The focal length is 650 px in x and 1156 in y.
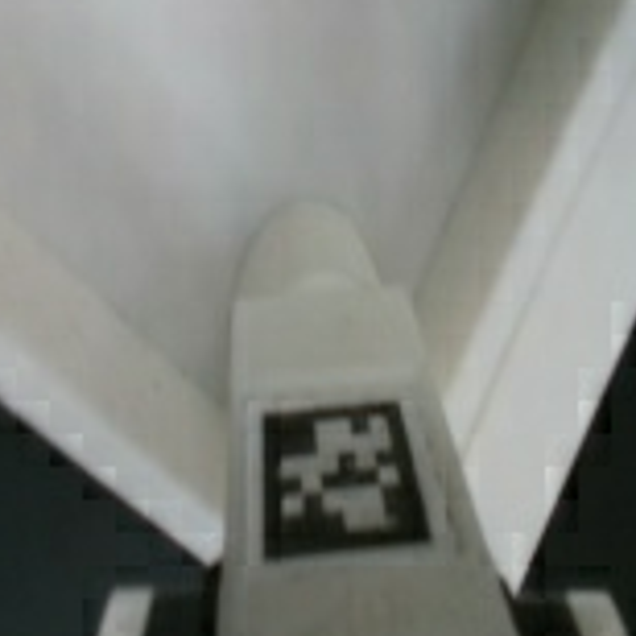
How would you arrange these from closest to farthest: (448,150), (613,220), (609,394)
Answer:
(613,220), (448,150), (609,394)

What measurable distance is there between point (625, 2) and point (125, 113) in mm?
93

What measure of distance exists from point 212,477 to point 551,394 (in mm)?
66

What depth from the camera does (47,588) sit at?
149 mm

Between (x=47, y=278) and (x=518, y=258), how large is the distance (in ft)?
0.295

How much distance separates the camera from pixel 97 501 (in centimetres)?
14.6

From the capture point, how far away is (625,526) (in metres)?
0.169

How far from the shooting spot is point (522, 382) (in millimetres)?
124

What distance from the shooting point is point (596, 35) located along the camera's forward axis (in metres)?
0.119

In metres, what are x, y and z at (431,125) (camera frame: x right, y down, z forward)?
(0.024, -0.023, 0.138)

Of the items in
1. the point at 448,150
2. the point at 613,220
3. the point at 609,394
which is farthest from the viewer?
the point at 609,394

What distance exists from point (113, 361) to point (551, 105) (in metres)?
0.089

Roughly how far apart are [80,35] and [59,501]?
0.058 metres

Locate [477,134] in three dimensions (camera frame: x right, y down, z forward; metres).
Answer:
(0.034, -0.022, 0.139)

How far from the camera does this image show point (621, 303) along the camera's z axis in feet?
0.402

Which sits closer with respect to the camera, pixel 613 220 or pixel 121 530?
pixel 613 220

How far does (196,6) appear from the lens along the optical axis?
0.126 meters

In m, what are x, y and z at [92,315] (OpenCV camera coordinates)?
(-0.045, 0.000, 0.130)

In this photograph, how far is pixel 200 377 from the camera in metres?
0.142

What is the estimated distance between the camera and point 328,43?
0.429ft

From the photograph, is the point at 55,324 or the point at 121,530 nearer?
the point at 55,324

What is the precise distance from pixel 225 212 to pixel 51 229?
34mm

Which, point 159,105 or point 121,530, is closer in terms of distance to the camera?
point 159,105
